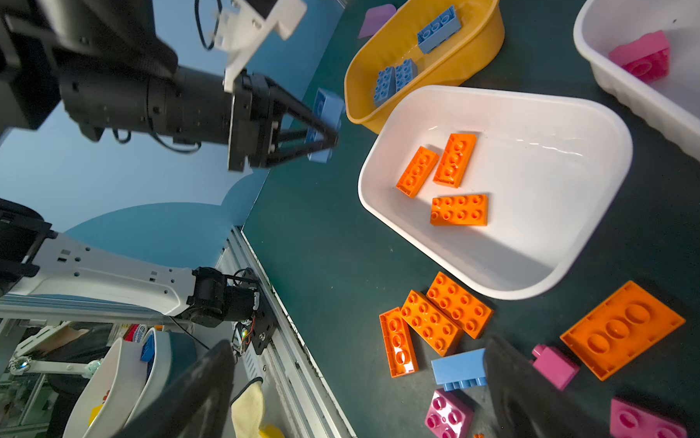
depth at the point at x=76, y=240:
36.1 cm
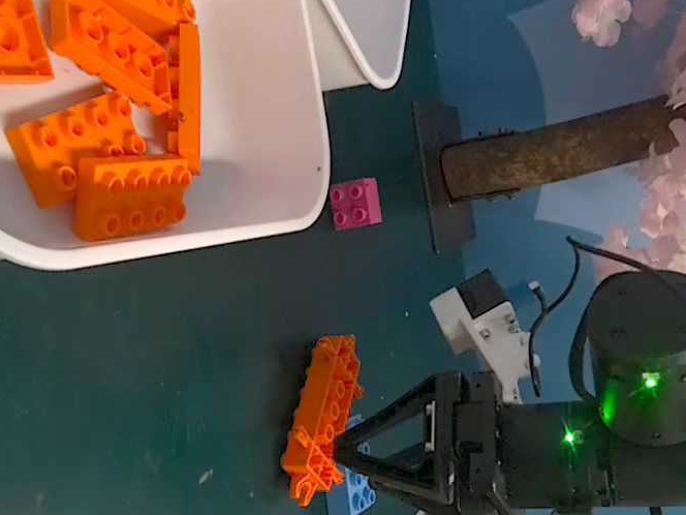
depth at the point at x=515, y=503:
36.9 cm
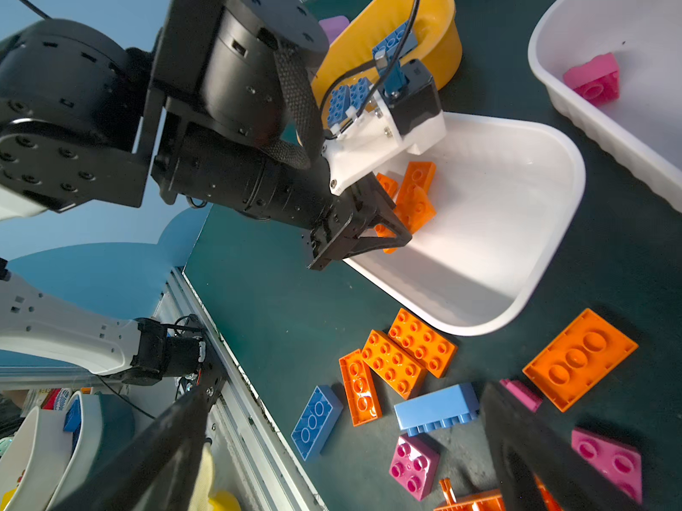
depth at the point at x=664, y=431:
18.7 cm
